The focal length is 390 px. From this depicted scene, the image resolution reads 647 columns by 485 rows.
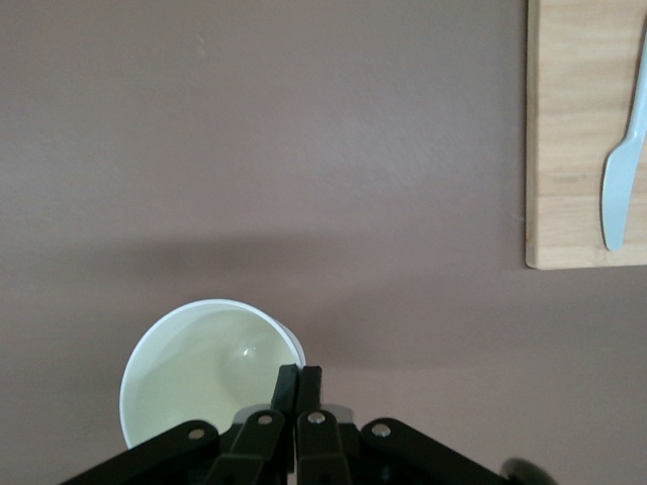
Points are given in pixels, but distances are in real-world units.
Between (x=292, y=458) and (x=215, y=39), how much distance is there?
0.272 meters

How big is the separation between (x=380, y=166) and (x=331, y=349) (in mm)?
145

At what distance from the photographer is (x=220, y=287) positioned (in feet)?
0.972

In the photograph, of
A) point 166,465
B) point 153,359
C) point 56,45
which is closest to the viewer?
point 166,465

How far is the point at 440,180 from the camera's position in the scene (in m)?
0.292

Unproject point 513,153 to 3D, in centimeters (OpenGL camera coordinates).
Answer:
(14.0, 6.8, -29.1)

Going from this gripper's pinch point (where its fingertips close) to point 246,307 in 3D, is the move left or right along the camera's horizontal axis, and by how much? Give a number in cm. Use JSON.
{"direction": "left", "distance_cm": 2.4}

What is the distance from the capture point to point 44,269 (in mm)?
291

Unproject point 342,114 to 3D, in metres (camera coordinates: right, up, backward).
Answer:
(0.012, 0.095, -0.285)

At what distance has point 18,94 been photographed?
278 mm

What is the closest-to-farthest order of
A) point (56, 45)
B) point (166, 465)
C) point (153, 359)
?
point (166, 465) < point (153, 359) < point (56, 45)

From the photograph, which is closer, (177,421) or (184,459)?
(184,459)

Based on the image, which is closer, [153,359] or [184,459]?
[184,459]

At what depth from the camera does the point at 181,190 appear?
28.8 centimetres

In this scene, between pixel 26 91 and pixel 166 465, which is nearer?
pixel 166 465

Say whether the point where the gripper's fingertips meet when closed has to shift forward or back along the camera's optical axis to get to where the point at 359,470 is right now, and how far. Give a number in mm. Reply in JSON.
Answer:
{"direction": "back", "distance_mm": 57}

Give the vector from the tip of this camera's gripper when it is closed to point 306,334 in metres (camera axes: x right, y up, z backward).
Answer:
(-0.004, -0.010, -0.138)

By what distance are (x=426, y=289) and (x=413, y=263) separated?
23 mm

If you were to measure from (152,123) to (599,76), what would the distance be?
1.057 feet

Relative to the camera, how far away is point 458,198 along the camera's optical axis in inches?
11.57

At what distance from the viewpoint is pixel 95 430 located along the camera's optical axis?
1.002 feet

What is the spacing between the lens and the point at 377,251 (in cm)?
29.6

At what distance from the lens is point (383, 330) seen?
30.3 cm

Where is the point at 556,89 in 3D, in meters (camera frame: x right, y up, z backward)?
(0.164, 0.110, -0.275)

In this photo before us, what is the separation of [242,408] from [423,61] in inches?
10.35

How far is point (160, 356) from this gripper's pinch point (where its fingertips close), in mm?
69

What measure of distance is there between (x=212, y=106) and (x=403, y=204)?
6.19 inches
